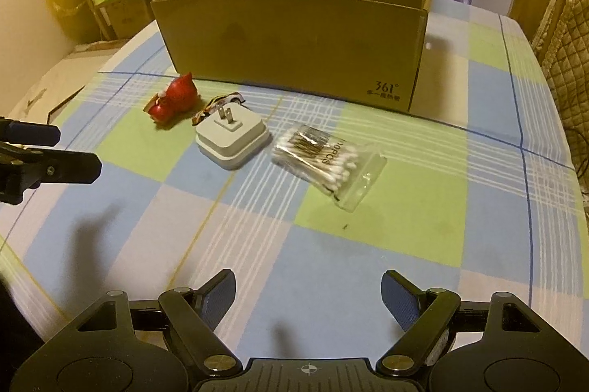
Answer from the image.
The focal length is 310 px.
The width across the white plug adapter at 233,133 works out to 6.5cm.
The Euclidean distance from the white plug adapter at 233,133 to the cardboard box at 337,25 measures 14.8cm.
In camera coordinates, the red figurine has a depth of 32.5cm.
